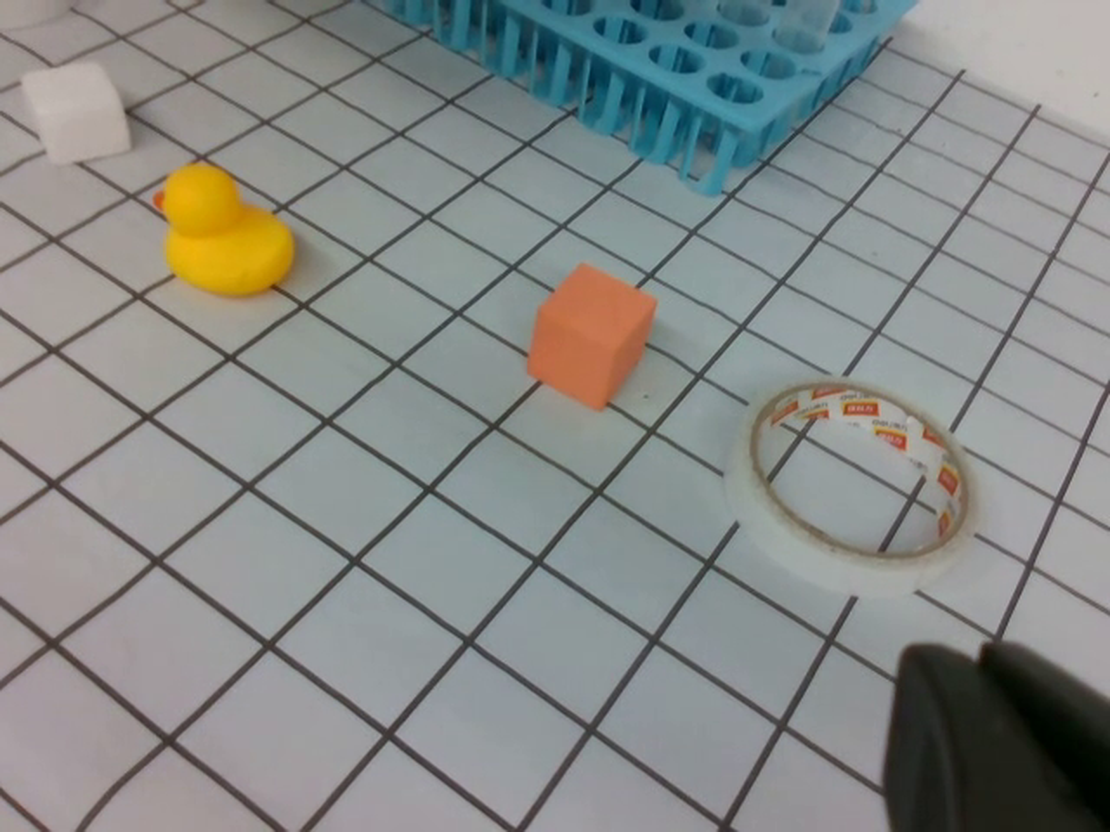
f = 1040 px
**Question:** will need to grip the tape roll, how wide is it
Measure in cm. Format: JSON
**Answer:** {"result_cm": 9.2}

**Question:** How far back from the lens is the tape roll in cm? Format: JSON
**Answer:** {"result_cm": 37.8}

